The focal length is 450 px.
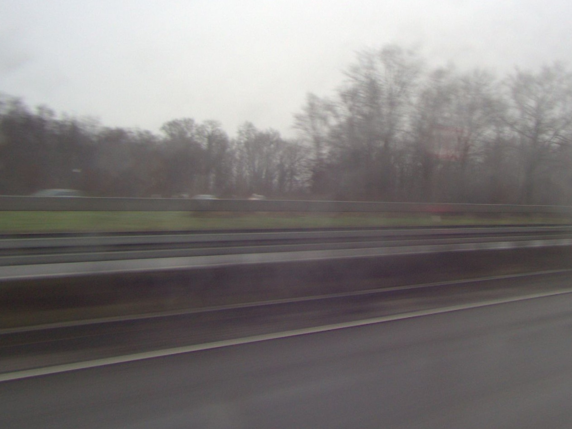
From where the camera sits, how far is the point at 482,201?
9.88m

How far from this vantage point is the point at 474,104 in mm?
9127

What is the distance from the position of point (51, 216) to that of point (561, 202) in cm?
1166

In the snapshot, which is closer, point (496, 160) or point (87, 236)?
point (87, 236)

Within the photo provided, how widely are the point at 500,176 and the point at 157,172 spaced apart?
6.88 meters

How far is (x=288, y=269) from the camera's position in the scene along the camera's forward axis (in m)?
7.94

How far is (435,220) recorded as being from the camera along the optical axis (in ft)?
89.9

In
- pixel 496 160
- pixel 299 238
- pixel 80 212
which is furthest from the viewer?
pixel 496 160

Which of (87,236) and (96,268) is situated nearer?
(87,236)

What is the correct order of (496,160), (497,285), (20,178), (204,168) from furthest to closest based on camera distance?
(496,160) > (497,285) > (204,168) > (20,178)

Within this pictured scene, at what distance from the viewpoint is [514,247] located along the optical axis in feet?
37.7

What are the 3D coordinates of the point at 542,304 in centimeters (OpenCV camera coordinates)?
(378, 128, 642)

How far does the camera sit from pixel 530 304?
253 inches

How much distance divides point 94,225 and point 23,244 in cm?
85

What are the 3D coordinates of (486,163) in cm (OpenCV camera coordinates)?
(423, -103, 921)

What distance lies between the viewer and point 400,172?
1001cm

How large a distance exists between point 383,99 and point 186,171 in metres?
5.19

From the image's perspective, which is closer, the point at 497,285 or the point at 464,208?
the point at 497,285

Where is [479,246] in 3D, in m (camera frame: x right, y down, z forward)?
(4.86, 0.77, 11.02)

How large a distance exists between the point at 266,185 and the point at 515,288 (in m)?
4.62

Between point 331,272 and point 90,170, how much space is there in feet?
12.6

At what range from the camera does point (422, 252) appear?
9.58 m

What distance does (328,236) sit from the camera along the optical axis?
772 cm
